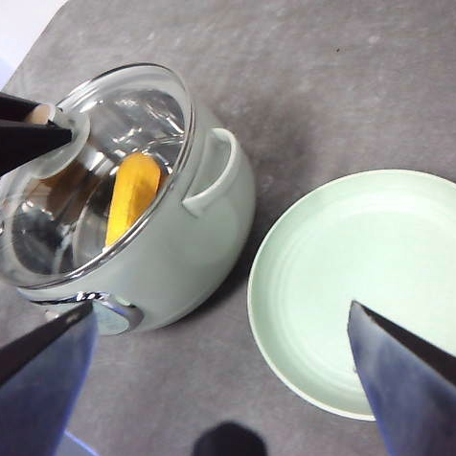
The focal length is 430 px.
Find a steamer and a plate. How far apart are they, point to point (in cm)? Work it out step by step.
Steamer: pixel (195, 240), depth ≈ 35.5 cm
Plate: pixel (387, 286), depth ≈ 34.3 cm
Offset in the image plane ≈ 15.7 cm
Depth offset = 35.5 − 34.3 = 1.2 cm
Total distance = √(offset in the image plane² + depth offset²) = √(15.7² + 1.2²) = 15.7 cm
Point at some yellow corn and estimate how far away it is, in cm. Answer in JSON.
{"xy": [132, 195], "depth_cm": 42.9}
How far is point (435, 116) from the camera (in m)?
0.40
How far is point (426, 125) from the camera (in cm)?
39.9
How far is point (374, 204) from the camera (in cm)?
37.7
